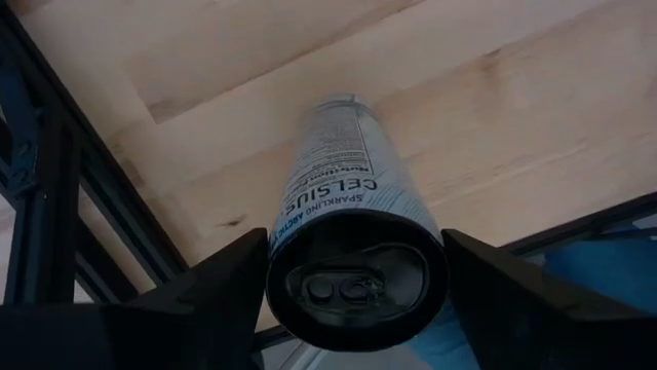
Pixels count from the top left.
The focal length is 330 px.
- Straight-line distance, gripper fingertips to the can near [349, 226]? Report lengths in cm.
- Close to 1.5 cm.
